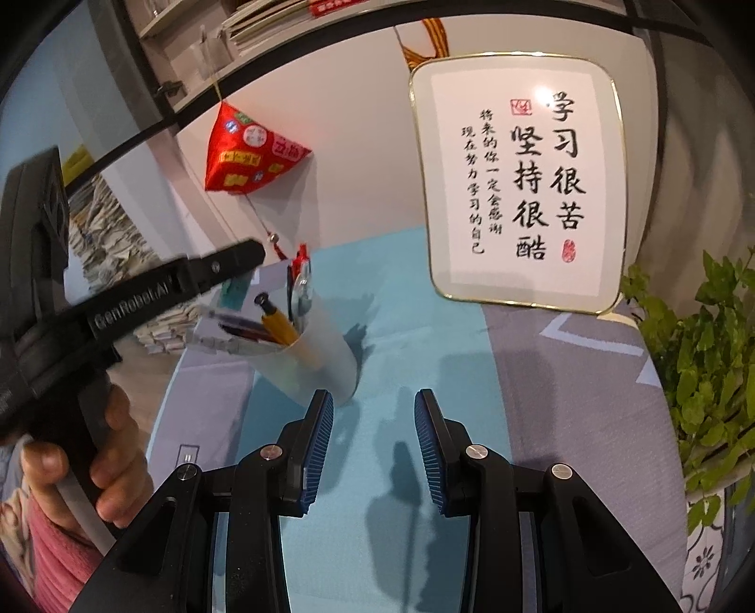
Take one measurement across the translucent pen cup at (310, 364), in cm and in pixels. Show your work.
True size ≈ 6.8 cm
Opposite edges: (281, 391), (342, 337)
Apparent size = √((342 - 281)² + (391 - 337)²) = 81 px
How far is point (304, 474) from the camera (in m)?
0.07
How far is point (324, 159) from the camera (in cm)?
50.6
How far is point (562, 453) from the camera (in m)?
0.16
